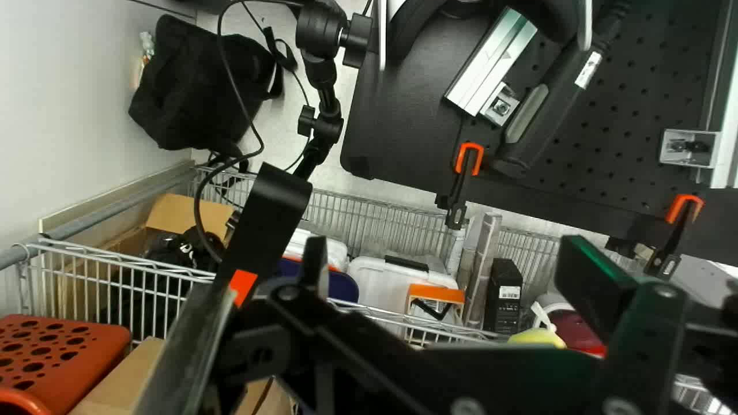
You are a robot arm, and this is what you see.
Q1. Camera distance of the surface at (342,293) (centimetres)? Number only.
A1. 108

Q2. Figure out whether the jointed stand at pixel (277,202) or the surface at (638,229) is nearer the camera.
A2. jointed stand at pixel (277,202)

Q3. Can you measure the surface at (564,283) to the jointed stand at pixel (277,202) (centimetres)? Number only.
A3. 15

